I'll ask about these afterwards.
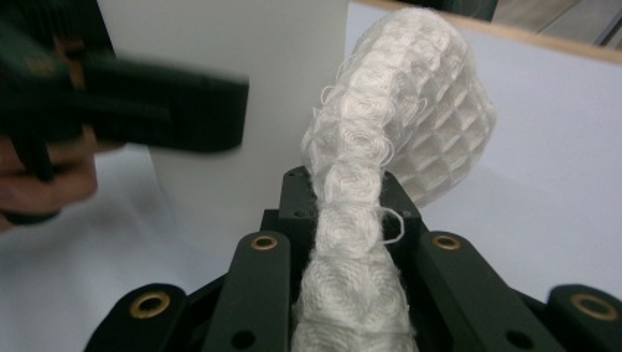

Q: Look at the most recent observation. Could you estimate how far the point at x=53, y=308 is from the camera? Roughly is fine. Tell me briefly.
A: Maybe 167 mm.
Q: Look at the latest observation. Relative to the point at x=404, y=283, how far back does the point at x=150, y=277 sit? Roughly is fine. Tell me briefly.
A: About 98 mm.
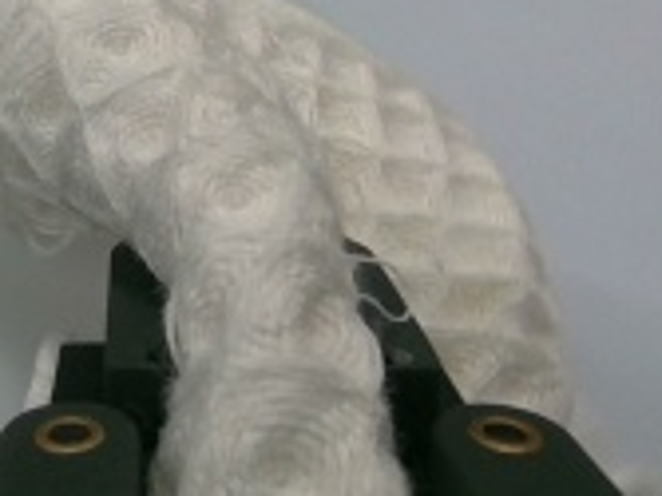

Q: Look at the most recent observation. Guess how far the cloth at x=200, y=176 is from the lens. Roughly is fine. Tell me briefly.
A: Maybe 87 mm.
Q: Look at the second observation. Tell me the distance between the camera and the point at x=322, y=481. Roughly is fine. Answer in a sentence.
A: Its depth is about 70 mm.
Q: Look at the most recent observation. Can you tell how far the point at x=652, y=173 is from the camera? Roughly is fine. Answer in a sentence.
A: It's about 311 mm away.
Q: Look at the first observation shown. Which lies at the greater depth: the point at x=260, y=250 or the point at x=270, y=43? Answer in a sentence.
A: It's the point at x=270, y=43.
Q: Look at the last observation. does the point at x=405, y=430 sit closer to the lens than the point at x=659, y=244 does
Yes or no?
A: Yes.
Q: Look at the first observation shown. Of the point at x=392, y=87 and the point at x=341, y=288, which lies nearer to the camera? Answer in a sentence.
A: Pretty sure it's the point at x=341, y=288.
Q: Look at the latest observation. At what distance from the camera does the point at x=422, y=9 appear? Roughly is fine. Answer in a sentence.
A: Its depth is about 400 mm.
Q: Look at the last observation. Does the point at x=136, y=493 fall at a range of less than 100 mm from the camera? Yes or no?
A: Yes.
